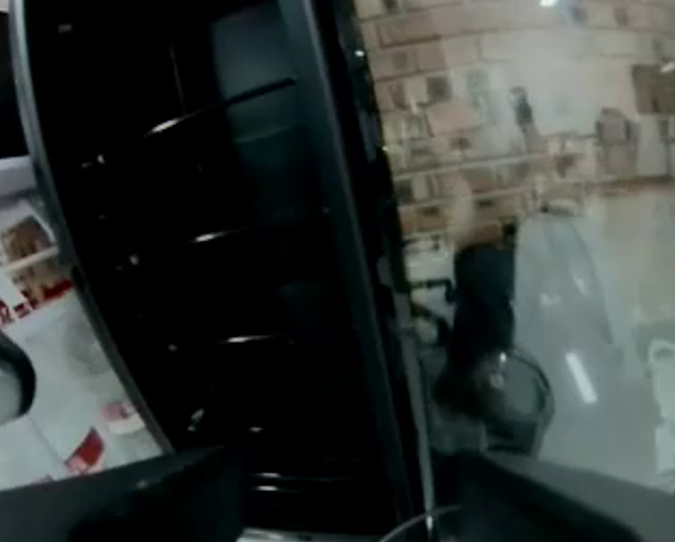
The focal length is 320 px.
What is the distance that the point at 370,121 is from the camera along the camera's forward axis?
0.201m

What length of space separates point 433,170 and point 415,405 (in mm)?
500

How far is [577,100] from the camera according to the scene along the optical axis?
52.5cm

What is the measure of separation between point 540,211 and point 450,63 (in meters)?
0.344

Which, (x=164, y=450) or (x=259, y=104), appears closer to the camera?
(x=164, y=450)

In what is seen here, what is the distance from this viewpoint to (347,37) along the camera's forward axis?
7.10 inches

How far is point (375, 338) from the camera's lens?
22.5 cm

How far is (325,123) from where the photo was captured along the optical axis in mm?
186

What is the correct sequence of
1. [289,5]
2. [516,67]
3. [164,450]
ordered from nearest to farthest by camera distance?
[289,5]
[164,450]
[516,67]

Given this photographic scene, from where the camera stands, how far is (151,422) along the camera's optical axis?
407mm

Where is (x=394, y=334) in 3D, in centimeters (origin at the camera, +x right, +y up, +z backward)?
(4.2, -4.6, -23.1)

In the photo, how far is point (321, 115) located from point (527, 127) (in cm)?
56.8

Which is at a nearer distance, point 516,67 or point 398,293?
point 398,293

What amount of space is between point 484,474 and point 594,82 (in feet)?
2.553

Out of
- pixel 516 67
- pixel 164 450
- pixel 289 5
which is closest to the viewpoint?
pixel 289 5

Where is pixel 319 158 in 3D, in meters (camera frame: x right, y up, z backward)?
(-0.011, 0.069, -0.194)

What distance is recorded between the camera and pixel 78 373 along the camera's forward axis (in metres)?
0.568

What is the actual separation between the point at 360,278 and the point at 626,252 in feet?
2.454

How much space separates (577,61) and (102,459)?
124.7cm

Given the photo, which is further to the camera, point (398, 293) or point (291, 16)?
point (398, 293)

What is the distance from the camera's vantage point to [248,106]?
0.558m

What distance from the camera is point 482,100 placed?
56.1 cm

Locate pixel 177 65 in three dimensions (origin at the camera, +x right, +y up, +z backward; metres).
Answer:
(-0.305, 0.398, -0.542)
